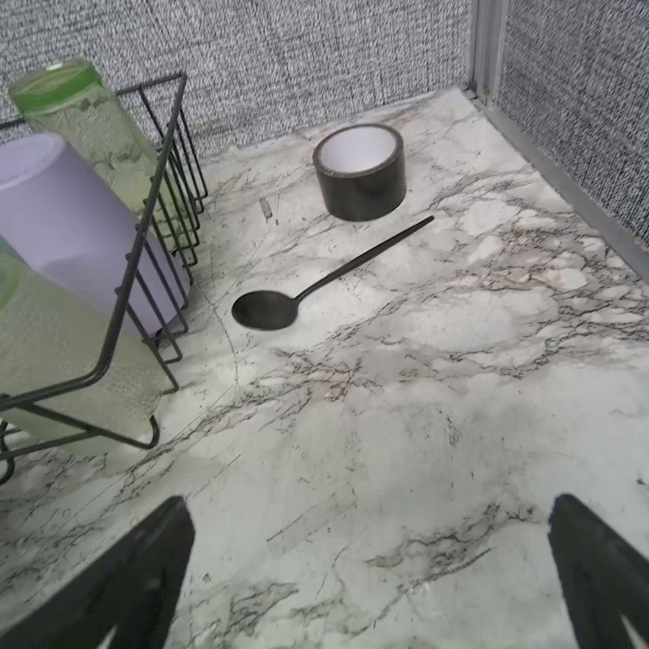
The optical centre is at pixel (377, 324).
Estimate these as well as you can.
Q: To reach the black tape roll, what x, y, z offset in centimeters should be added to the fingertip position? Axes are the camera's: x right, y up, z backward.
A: -1.2, 21.5, -30.7
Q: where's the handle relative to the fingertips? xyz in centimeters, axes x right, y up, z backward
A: -0.7, 10.1, -24.4
